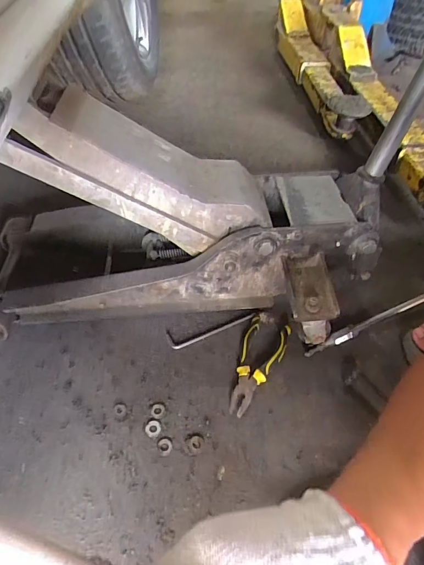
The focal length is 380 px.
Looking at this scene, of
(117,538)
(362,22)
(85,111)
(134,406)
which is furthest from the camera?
(362,22)

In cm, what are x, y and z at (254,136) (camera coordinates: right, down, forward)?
(13.7, -47.1, 123.4)

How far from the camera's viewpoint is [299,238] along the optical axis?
0.64 m

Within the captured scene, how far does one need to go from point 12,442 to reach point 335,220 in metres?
0.62

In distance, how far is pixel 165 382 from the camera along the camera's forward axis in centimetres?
64.5

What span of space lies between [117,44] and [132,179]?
0.41 m

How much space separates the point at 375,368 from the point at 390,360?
43 millimetres

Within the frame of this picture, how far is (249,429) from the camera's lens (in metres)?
0.59

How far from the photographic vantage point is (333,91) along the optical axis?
3.720 feet

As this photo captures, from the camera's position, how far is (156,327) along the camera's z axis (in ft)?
2.37

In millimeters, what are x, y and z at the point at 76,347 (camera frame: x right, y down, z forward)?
(-244, 117, 689)

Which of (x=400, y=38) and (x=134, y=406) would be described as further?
(x=400, y=38)

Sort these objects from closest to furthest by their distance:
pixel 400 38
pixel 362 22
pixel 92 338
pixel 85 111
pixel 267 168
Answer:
pixel 85 111
pixel 92 338
pixel 267 168
pixel 362 22
pixel 400 38

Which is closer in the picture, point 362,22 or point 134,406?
point 134,406

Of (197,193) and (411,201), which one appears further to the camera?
(411,201)

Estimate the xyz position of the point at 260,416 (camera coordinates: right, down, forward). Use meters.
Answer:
(0.076, 0.212, 0.602)

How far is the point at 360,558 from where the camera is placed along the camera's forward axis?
17.3 cm

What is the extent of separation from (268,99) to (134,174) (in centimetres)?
97.8

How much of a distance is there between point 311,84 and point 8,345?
1158 millimetres

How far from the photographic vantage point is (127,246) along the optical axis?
86.9 centimetres

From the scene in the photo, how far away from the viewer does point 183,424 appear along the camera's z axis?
596 millimetres

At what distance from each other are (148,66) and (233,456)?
3.131 feet

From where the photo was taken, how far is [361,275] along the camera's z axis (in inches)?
27.81
